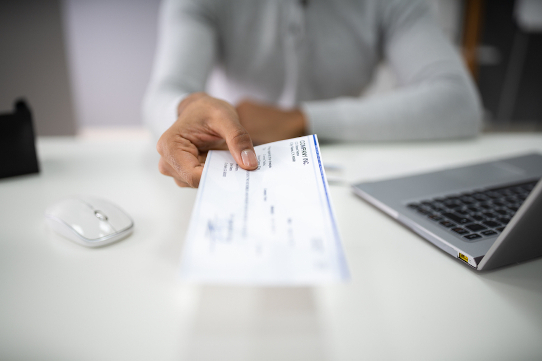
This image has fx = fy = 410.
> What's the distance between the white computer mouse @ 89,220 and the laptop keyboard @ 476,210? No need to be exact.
39 centimeters.
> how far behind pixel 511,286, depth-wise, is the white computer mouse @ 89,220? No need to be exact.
5 centimeters.
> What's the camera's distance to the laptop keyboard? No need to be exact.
43 centimeters.
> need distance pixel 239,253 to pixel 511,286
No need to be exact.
23 centimeters.
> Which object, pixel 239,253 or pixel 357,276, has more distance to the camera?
Pixel 357,276.
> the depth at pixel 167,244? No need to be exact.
41 centimeters.
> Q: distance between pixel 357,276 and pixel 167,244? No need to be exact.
19 centimeters.
